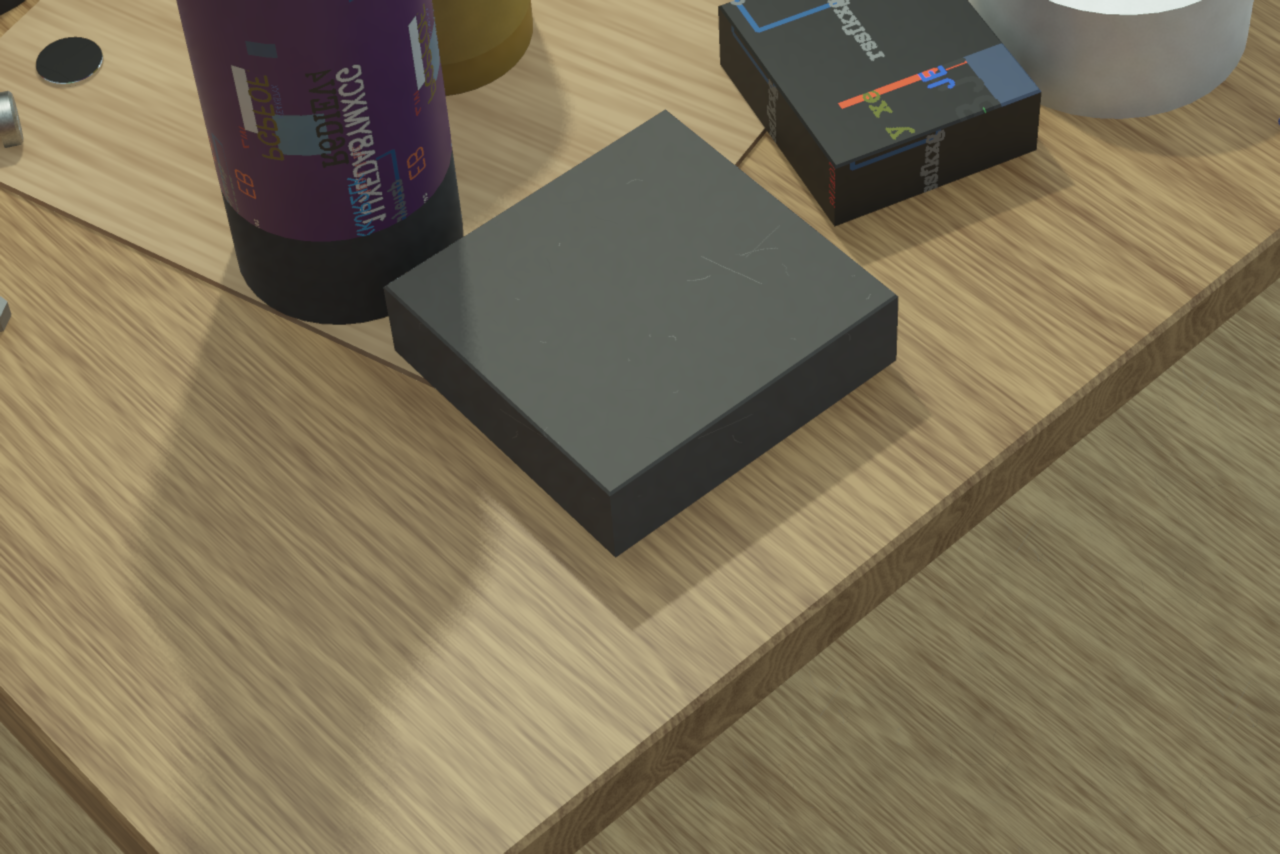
The camera is separated from the spot at pixel (313, 718) by eighty-three centimetres.
Between the spot at pixel (525, 359) and the coin at (69, 61), the object deeper in the scene is the coin at (69, 61).
The image puts the box at (879, 94) at a depth of ninety-four centimetres.
Looking through the camera, the spot at pixel (810, 32) is about ninety-six centimetres away.
